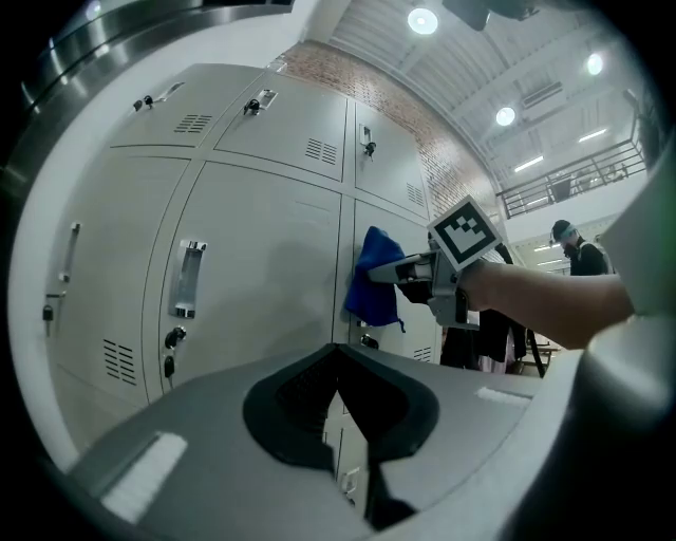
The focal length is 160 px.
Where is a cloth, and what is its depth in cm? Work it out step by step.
Location: (372, 301)
Opposite edges: (374, 325), (376, 227)
Apparent span = √((376 − 374)² + (325 − 227)²) = 98 px
True span ≈ 16.3 cm
Distance = focal length × true span / apparent span = 160 × 16.3 / 98 = 26.6 cm
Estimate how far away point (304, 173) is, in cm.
27.7
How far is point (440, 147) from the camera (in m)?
2.297
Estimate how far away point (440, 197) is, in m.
1.760
